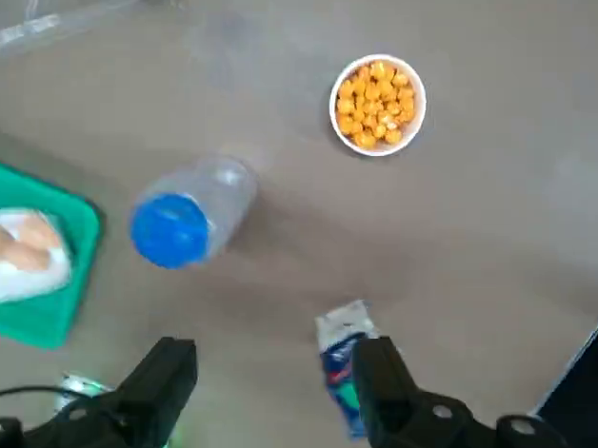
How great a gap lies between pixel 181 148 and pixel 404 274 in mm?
383

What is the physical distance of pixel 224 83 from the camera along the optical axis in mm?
503

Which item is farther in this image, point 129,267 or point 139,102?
point 129,267

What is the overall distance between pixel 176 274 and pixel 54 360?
0.911 feet

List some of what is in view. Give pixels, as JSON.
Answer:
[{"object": "carton", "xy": [345, 368]}]

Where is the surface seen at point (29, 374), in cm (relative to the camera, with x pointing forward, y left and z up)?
(63.1, 46.7, -26.1)

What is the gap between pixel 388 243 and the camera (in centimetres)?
56.0

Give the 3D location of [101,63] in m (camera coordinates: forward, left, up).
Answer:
(0.498, 0.267, 0.218)

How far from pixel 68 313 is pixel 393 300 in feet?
1.677

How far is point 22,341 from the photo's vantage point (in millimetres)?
586

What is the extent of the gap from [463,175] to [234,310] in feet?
1.332

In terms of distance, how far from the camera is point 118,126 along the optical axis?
1.704 ft

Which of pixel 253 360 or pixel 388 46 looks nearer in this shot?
pixel 388 46

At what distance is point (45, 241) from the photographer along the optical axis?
1.767 feet

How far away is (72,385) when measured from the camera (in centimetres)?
63.2

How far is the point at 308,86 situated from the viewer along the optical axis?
50.2 cm

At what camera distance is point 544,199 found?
0.539 metres

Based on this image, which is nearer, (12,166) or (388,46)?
(388,46)
